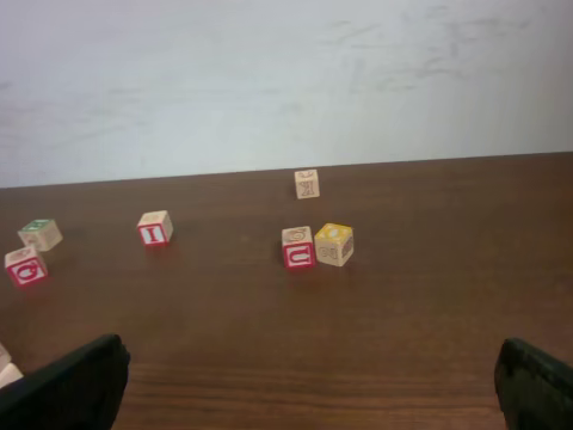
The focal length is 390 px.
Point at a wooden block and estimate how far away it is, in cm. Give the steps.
Location: (334, 245)
Opposite edges: (334, 225), (334, 264)
Span in pixels = 264 - 225 = 39 px
True span: about 4.1 cm
Distance = focal length * true span / span in pixels = 390 * 4.1 / 39 = 41.0 cm
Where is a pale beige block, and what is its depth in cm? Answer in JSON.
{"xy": [306, 177], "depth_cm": 52.8}
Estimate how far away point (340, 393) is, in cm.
27.1
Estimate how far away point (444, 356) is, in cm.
29.0
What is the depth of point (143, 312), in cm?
36.6
